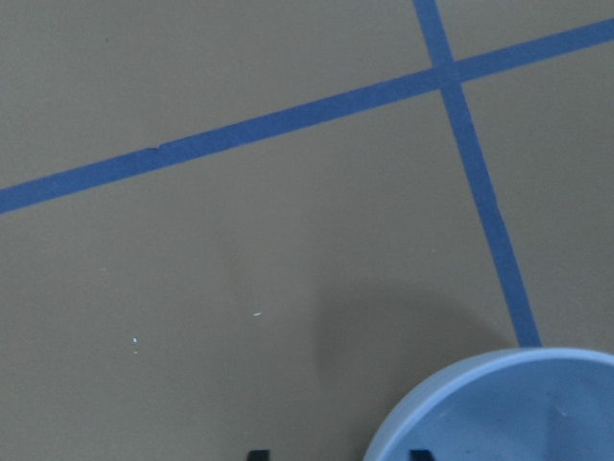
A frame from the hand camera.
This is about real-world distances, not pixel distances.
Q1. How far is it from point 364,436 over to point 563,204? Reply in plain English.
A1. 0.137 m or so.

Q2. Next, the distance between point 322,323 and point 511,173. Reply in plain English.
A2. Best guess: 0.108 m.

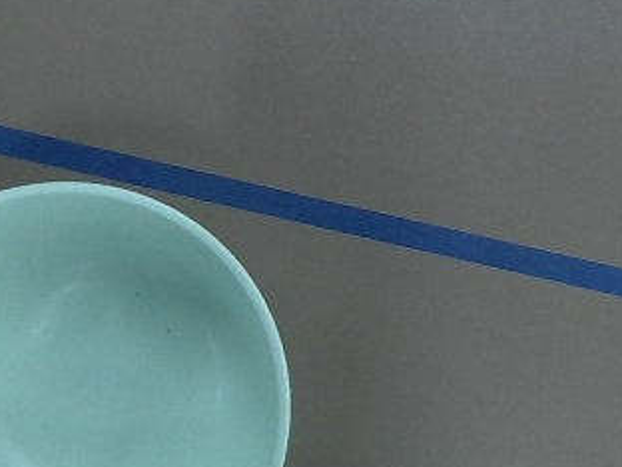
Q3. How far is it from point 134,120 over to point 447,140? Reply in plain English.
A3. 0.112 m or so.

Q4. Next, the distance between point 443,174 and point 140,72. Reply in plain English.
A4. Best guess: 0.115 m.

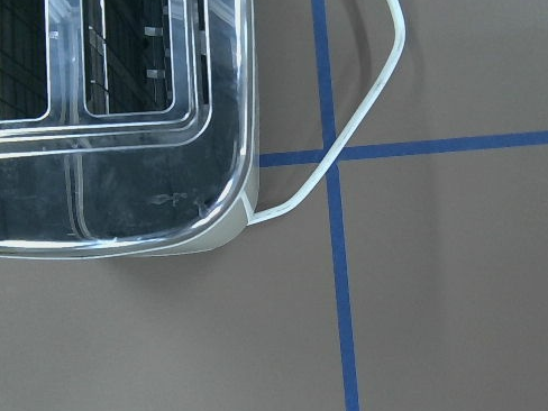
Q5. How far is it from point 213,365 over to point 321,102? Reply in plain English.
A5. 0.215 m or so.

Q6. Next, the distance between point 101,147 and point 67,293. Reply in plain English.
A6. Best guess: 0.216 m.

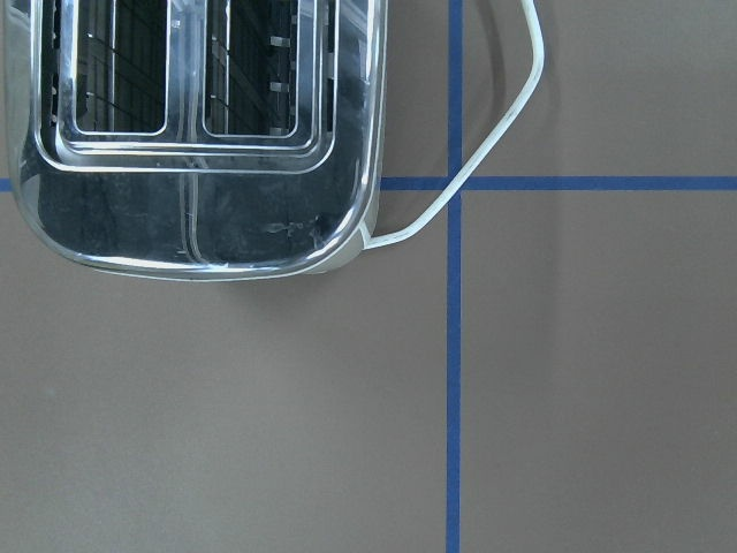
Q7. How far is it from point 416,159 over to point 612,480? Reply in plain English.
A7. 0.277 m or so.

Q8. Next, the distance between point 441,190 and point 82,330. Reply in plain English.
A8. Best guess: 0.289 m.

